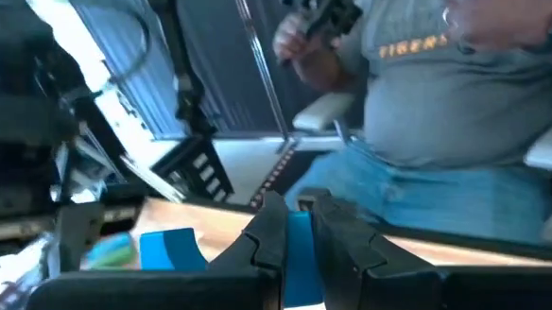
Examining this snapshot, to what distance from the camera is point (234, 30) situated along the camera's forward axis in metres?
2.108

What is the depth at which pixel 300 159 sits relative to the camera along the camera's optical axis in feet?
6.993

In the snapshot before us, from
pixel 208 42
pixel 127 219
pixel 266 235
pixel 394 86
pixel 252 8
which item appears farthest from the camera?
pixel 208 42

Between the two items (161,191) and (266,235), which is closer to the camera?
(266,235)

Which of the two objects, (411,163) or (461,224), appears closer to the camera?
(461,224)

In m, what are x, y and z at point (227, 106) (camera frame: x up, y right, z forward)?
(0.411, -0.413, 2.583)

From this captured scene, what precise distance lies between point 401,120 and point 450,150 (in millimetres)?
117

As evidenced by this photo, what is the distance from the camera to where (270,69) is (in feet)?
7.167

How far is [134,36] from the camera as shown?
2.487 meters

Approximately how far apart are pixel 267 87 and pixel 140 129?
1938 millimetres

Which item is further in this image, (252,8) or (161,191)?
(252,8)

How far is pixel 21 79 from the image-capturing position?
0.207 m

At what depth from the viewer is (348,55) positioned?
74.9cm

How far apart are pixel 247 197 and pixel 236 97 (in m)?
0.921

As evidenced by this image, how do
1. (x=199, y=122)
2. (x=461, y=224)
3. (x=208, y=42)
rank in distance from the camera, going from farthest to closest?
(x=208, y=42)
(x=199, y=122)
(x=461, y=224)

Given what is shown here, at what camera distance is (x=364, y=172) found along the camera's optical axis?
2.481ft

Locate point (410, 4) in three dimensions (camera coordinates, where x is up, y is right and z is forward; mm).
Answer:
(305, 271, 622)

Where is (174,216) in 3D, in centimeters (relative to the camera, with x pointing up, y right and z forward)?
(-11.9, -19.5, 58.1)

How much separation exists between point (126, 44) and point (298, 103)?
159.3cm

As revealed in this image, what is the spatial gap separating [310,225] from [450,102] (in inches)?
25.17

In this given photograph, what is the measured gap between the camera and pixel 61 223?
202 mm

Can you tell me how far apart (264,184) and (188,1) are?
4.557 ft

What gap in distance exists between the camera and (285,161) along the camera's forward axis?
7.102 feet
